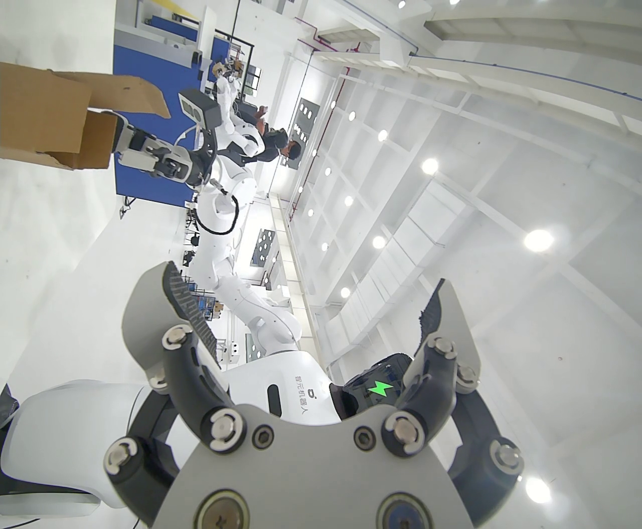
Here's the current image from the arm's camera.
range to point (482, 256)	15 ft
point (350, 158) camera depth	24 ft
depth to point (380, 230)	21 ft
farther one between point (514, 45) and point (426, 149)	point (426, 149)
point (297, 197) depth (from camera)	30 ft
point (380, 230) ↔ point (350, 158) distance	9 ft
